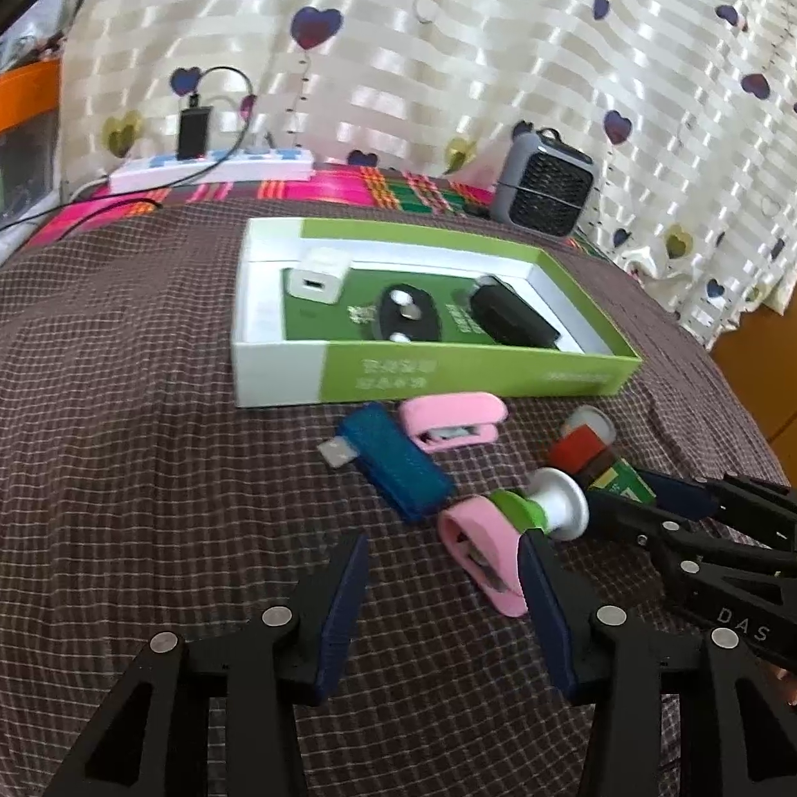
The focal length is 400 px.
Is the pink clip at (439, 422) too wide to fit between the fingers when they open to 4 cm? True or false? false
If the blue USB adapter at (410, 483) marks the destination, how far should the pink clip at (439, 422) travel left/right, up/down and forward/back as the camera sees it? Measure in centimeters. left by 1.1 cm, down by 2.5 cm, back by 1.7 cm
